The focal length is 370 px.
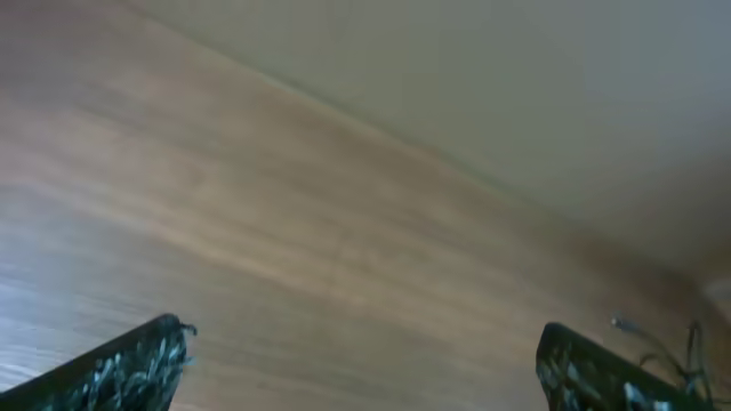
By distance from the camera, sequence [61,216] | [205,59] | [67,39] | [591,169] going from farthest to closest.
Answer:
[591,169], [205,59], [67,39], [61,216]

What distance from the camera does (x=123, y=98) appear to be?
41.7cm

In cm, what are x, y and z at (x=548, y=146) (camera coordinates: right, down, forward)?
(33.9, -11.2, 68.7)

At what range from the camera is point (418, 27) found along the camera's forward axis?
56.3cm

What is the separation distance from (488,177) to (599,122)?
21.1 centimetres

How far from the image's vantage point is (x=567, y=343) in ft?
0.274

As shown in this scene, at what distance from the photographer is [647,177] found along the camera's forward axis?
721mm

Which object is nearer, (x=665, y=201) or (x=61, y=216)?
(x=61, y=216)

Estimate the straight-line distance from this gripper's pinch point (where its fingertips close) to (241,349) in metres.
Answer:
0.230

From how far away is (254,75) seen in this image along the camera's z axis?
58.8 cm

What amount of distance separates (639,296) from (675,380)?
0.184m

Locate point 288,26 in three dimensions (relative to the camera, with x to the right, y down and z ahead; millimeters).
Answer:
(-120, -278, 569)

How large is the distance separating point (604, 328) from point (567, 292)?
73 millimetres

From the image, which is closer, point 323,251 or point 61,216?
point 61,216

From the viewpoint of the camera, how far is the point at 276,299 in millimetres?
333

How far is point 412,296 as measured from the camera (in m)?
0.419

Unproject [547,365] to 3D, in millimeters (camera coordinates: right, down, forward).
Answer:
(45, 39, 91)

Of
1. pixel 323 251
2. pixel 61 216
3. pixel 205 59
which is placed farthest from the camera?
pixel 205 59

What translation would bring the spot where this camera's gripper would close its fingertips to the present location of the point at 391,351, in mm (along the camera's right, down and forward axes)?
(25, 104, 258)

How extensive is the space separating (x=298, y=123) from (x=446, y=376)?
0.390 m

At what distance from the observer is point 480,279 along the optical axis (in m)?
0.502

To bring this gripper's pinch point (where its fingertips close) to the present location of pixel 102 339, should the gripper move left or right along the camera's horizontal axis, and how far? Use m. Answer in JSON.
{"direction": "left", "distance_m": 0.178}

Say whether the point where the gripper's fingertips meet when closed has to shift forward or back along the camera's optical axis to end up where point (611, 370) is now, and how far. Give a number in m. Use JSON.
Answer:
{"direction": "back", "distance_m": 0.026}

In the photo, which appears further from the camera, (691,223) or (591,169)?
(691,223)

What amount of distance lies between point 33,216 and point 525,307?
1.777ft

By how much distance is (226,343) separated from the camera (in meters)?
0.286

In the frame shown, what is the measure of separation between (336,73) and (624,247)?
0.754 metres
